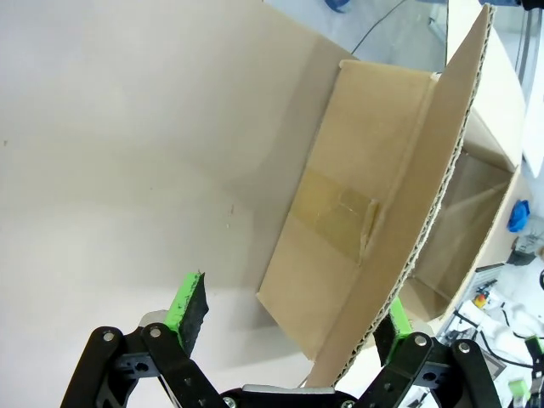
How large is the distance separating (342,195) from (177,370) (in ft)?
0.635

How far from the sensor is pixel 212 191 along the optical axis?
252 mm

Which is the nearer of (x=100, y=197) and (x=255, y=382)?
(x=100, y=197)

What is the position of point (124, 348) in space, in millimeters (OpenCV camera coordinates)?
(-49, 47, 87)

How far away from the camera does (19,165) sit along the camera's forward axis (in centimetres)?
16.1

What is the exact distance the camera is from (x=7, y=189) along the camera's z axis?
161 mm

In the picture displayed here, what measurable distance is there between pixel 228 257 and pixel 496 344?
6.096 ft

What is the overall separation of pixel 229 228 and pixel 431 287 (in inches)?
15.50

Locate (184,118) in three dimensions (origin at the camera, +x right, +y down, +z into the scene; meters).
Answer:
(-0.065, -0.066, 0.215)

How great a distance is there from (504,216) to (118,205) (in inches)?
70.91

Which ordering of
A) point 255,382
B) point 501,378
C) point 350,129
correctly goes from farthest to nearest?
point 501,378 > point 255,382 > point 350,129

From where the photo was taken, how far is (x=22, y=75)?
140 millimetres

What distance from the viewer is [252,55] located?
22.0cm

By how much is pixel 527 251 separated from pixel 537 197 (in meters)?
0.626

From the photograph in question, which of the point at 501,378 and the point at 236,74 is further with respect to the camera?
the point at 501,378

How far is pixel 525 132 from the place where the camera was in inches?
25.43

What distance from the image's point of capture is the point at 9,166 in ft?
0.515

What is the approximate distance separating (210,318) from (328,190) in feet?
0.589

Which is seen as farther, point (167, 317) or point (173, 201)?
point (173, 201)

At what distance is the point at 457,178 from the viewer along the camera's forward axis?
18.36 inches

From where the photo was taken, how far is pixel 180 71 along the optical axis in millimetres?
198

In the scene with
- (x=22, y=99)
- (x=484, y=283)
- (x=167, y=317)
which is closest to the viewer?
(x=167, y=317)

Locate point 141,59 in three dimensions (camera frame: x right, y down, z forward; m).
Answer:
(-0.089, -0.101, 0.181)
